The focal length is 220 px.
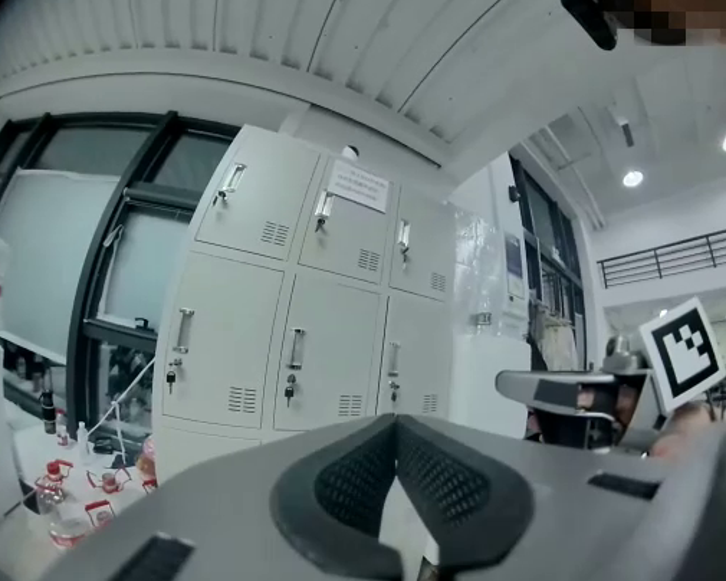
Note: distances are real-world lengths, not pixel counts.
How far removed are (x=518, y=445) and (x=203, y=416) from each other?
651 millimetres

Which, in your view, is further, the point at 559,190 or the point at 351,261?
the point at 559,190

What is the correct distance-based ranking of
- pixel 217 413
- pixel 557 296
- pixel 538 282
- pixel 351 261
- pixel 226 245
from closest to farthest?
pixel 217 413, pixel 226 245, pixel 351 261, pixel 538 282, pixel 557 296

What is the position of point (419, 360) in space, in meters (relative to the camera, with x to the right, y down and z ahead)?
(0.187, 0.236, 0.690)

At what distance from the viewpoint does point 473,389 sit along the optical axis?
2.381 ft

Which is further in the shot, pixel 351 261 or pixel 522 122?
pixel 522 122

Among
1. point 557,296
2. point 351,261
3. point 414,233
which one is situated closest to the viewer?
point 351,261

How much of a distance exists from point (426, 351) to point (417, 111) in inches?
69.89

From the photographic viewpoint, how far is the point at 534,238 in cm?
257.6

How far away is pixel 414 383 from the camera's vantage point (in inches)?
26.21

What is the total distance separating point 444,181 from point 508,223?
90.8 centimetres

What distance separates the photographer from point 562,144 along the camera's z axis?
108.91 inches

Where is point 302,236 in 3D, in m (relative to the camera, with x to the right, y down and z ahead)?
(-0.179, -0.159, 0.635)

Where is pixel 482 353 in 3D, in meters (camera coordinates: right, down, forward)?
(0.482, 0.253, 0.775)

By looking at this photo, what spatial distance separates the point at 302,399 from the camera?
539mm

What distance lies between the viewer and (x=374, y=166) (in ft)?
4.620

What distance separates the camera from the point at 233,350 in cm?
50.7

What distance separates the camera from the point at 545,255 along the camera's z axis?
8.767ft

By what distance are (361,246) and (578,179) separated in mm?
5753

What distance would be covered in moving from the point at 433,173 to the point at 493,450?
6.364ft

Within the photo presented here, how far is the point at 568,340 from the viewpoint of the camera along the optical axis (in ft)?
6.094

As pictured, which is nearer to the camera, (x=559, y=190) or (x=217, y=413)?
(x=217, y=413)

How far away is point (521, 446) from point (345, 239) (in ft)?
2.213
